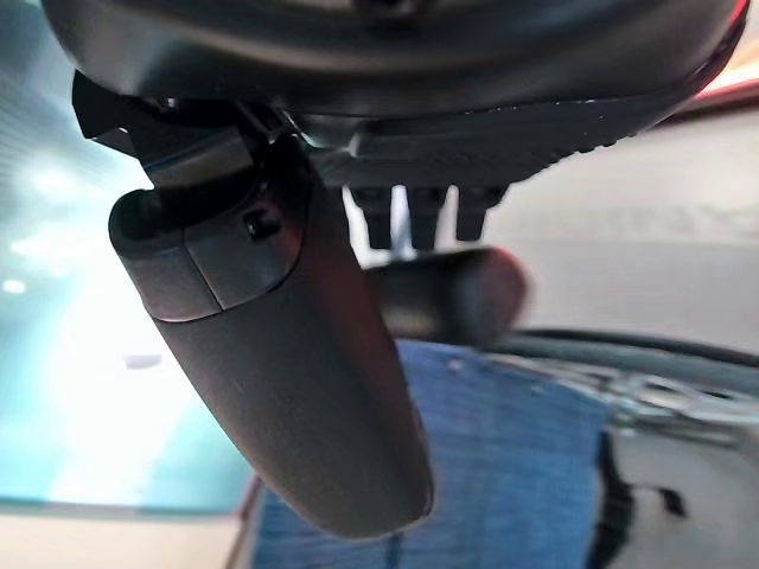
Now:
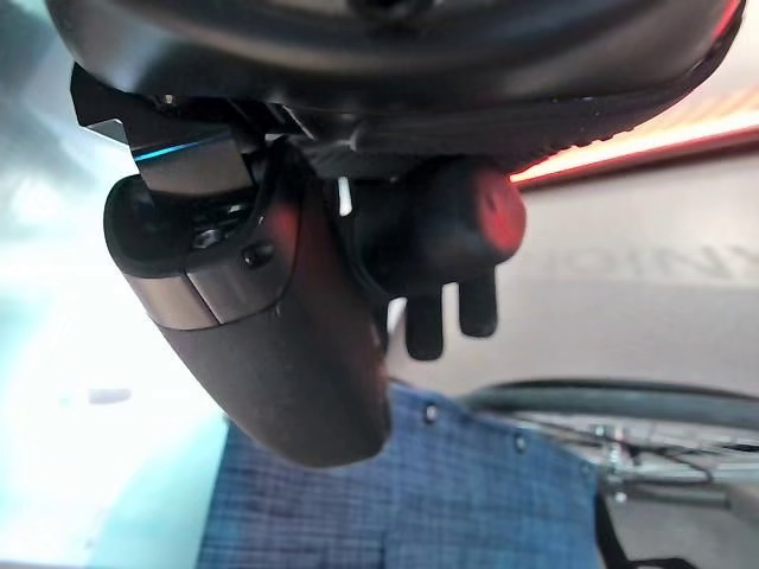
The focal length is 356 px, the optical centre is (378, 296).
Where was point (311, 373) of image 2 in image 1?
on the gripper
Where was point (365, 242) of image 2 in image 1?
moved
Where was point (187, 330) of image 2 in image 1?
on the gripper
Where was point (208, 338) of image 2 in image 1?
on the gripper
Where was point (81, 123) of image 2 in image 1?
on the gripper
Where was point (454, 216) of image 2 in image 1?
moved
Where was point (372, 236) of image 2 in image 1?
moved
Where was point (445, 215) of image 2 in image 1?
moved
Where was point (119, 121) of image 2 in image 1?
on the gripper
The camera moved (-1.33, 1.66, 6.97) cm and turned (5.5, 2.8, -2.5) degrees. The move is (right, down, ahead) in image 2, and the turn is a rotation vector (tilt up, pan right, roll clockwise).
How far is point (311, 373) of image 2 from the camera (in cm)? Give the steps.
In image 1: it moves with the camera, so can't triangulate
Depth ≈ 7.3 cm
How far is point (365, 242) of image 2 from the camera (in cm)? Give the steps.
In image 1: it moved, so can't triangulate
Depth ≈ 8.7 cm
